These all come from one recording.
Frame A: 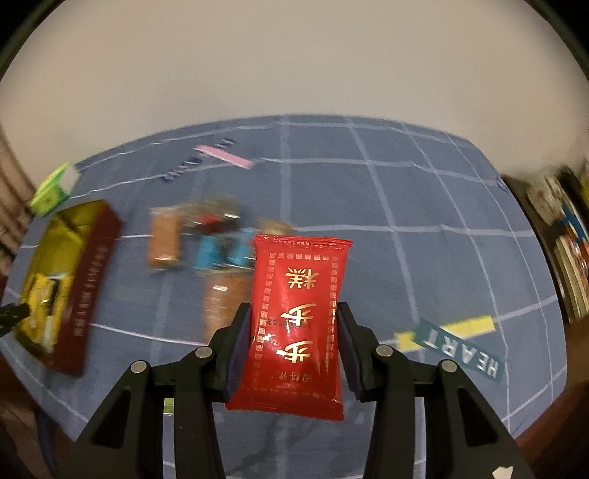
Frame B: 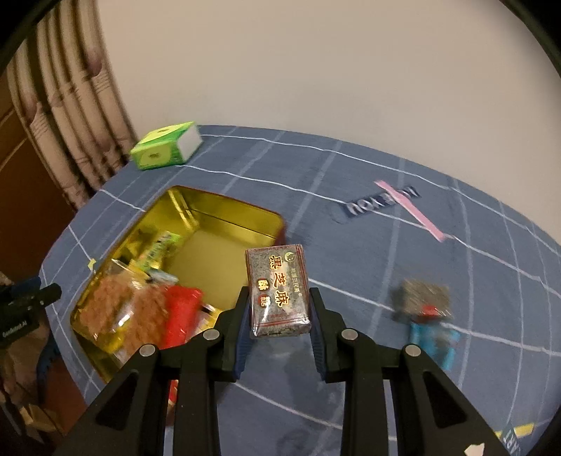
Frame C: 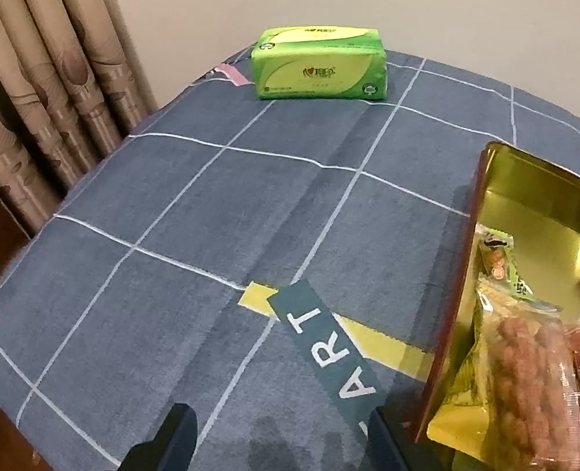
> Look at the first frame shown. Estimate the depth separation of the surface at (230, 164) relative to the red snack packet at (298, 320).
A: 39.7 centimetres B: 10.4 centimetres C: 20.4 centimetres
C: 20.4 centimetres
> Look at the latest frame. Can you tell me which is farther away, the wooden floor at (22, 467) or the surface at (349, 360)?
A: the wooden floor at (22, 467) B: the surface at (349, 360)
A: the wooden floor at (22, 467)
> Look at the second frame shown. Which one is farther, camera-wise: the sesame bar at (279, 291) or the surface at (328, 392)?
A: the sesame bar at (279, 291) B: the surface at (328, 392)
B: the surface at (328, 392)
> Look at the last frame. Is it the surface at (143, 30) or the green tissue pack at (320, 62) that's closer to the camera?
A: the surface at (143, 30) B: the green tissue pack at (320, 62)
B: the green tissue pack at (320, 62)
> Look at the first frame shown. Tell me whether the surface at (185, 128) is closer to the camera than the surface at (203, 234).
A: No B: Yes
A: No
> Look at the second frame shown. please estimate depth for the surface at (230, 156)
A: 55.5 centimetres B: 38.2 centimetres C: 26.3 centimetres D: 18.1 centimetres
B: 38.2 centimetres
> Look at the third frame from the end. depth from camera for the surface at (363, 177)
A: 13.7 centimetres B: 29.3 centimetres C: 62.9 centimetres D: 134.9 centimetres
B: 29.3 centimetres
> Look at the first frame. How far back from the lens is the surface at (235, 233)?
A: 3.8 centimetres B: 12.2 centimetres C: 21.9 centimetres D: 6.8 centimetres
C: 21.9 centimetres
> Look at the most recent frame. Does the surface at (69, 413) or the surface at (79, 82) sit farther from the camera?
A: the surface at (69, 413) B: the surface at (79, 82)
B: the surface at (79, 82)
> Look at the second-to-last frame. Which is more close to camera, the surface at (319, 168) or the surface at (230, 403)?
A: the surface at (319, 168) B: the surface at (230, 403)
B: the surface at (230, 403)
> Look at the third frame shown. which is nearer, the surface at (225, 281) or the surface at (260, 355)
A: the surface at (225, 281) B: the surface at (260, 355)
B: the surface at (260, 355)
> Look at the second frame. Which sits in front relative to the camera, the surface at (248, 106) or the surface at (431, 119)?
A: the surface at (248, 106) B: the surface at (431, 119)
B: the surface at (431, 119)
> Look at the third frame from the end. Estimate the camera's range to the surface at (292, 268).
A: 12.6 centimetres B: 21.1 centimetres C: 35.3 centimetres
A: 12.6 centimetres
